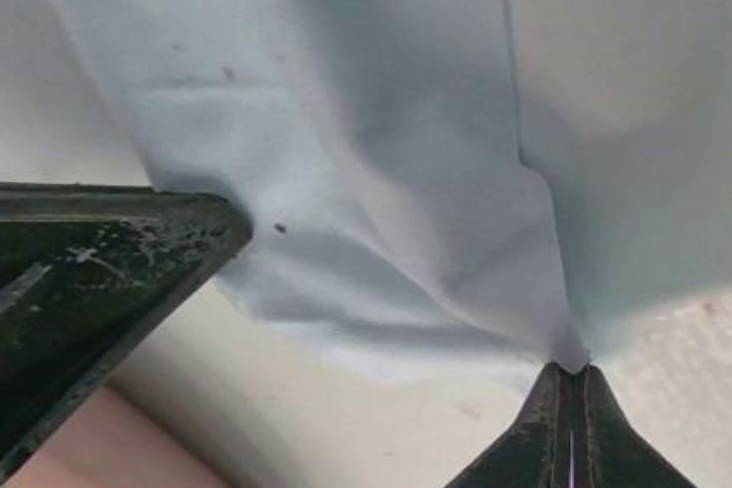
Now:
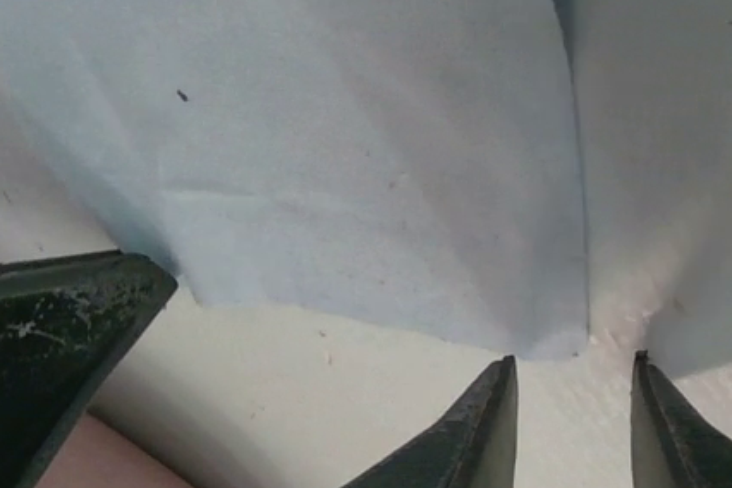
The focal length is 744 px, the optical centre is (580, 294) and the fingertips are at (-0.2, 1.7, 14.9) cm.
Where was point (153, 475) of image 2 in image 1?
[165, 447]
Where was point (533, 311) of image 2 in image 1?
[571, 306]
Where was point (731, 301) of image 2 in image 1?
out of view
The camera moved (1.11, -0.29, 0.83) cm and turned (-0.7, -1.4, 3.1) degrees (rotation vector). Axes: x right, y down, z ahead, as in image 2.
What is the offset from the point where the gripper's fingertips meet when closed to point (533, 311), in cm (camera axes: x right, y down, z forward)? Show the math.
Same point in image 1: (571, 306)
Lens distortion: small
Corrected for the turn = (571, 306) rotated by (0.7, 1.4, -3.1) degrees = (590, 297)
Disparity in x = 590 - 533 = 57 px
Pixels from centre = 590 - 580 = 10 px
Depth = (focal length · move right - pixels from centre · move ahead) / disparity = (744 · 1.11 - 10 · 0.83) / 57 = (825.84 - 8.3) / 57 = 817.54 / 57 = 14.3 cm
Right of the camera = (x - centre x) · depth / focal length = (533 - 580) · 14.3 / 744 = -0.9 cm
Down from the camera = (y - centre y) · depth / focal length = (311 - 294) · 14.3 / 744 = 0.3 cm
From the fingertips = (right, down, depth) - fingertips = (-0.9, 0.3, 14.3) - (-0.2, 1.7, 14.9) = (-0.7, -1.4, -0.6) cm
Would closing now pinch that exact spot? maybe
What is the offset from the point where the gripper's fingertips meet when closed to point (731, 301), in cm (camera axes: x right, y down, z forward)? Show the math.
Same point in image 1: out of view, so can't triangulate
Depth ≈ 13.5 cm
Right of the camera = (x - centre x) · depth / focal length = (731 - 580) · 13.5 / 744 = 2.7 cm
Down from the camera = (y - centre y) · depth / focal length = (301 - 294) · 13.5 / 744 = 0.1 cm
From the fingertips = (right, down, depth) - fingertips = (2.7, 0.1, 13.5) - (-0.2, 1.7, 14.9) = (2.9, -1.6, -1.4) cm
Would closing now pinch that exact spot? no
